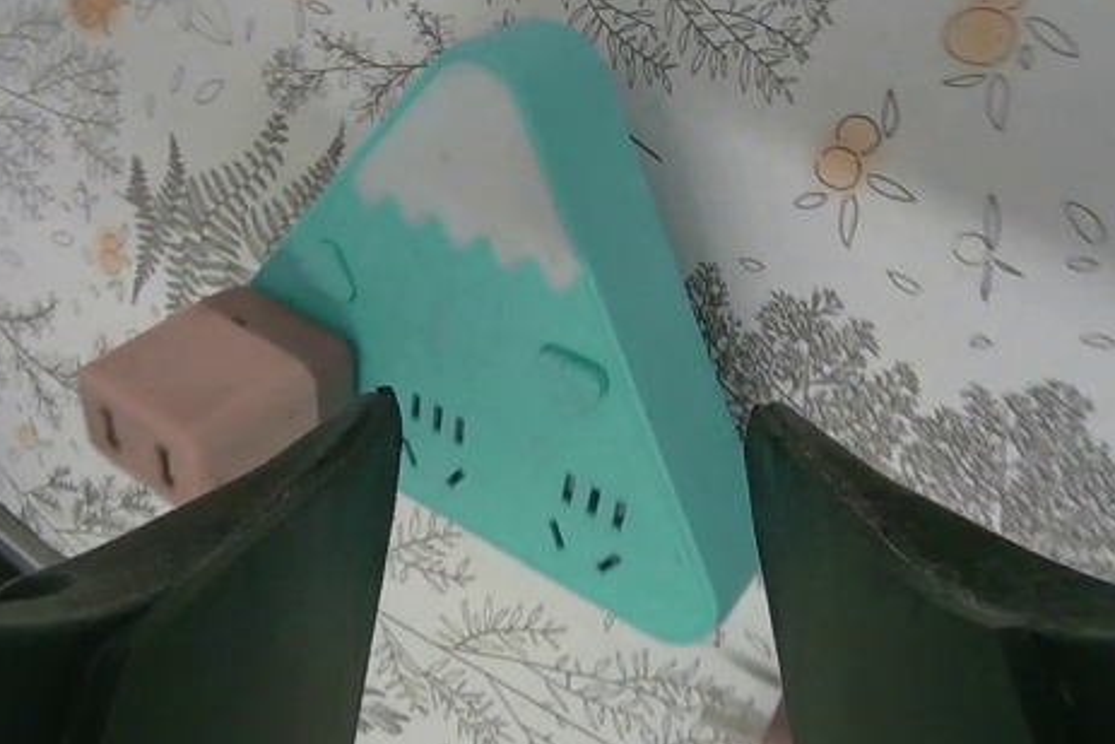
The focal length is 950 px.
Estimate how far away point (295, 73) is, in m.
0.263
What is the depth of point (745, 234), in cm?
21.3
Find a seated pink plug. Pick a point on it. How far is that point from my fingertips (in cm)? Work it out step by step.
Where the fingertips would meet: at (571, 419), depth ≈ 14.9 cm
Seated pink plug: at (227, 384), depth ≈ 19.5 cm
Forward = object depth − fingertip depth = 19.5 − 14.9 = 4.6 cm
Right of the fingertips ≈ -7.2 cm
Down from the fingertips ≈ -0.1 cm
Distance = √(forward² + right² + down²) = √(4.6² + (-7.2)² + (-0.1)²) = 8.5 cm
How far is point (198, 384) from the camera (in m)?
0.195
